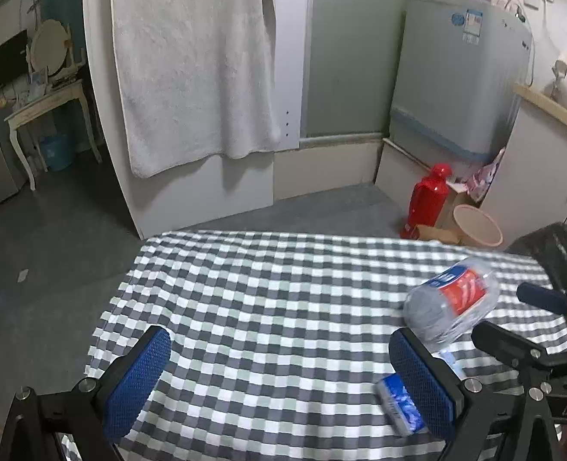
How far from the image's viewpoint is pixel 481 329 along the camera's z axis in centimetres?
12.2

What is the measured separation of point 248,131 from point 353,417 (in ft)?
2.970

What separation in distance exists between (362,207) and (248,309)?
109.6 cm

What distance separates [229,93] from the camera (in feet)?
2.542

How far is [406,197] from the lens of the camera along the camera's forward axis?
119.6 centimetres

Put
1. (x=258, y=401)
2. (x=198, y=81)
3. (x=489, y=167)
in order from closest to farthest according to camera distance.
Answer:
(x=258, y=401) < (x=198, y=81) < (x=489, y=167)

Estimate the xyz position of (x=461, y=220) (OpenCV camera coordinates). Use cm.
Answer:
(67.6, -5.4, 85.2)

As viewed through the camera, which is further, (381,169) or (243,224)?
(381,169)

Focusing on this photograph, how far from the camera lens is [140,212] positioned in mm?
955

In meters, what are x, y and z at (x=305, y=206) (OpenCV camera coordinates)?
(0.103, -0.110, 1.223)

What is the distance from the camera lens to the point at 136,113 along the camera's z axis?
0.665 metres

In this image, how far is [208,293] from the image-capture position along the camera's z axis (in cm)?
24.1

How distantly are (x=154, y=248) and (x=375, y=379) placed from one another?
0.842 feet

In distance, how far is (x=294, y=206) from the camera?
1.221 meters

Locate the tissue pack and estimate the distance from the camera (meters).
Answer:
(400, 402), 0.151 meters

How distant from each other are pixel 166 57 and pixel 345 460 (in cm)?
92.6

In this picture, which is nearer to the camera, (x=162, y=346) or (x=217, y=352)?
(x=162, y=346)

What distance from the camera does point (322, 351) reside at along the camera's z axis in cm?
20.3
